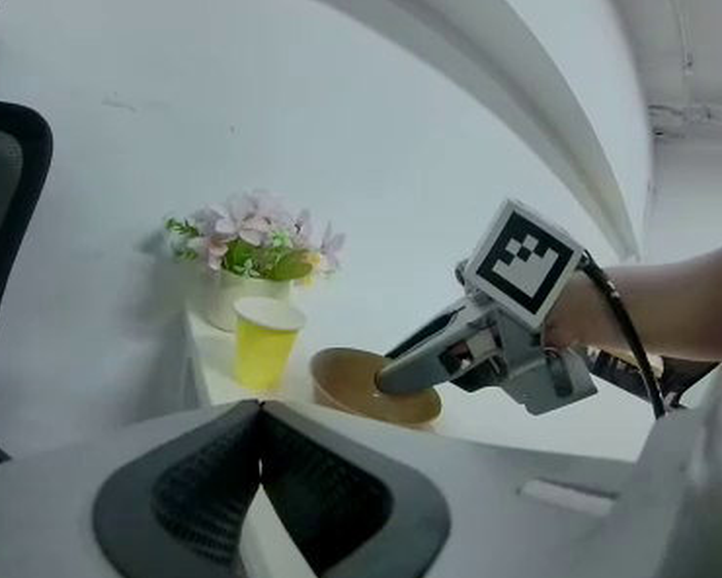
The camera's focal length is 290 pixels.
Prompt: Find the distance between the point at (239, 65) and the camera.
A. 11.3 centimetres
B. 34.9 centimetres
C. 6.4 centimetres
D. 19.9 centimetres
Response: B. 34.9 centimetres

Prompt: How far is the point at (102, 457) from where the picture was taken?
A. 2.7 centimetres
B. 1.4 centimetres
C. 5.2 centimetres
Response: C. 5.2 centimetres

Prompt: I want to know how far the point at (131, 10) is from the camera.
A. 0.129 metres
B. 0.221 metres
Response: B. 0.221 metres

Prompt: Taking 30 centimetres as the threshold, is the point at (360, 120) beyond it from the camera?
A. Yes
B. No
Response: A. Yes

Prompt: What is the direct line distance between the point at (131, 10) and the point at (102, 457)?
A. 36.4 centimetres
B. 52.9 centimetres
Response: B. 52.9 centimetres

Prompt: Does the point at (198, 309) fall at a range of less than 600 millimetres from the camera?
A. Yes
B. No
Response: A. Yes

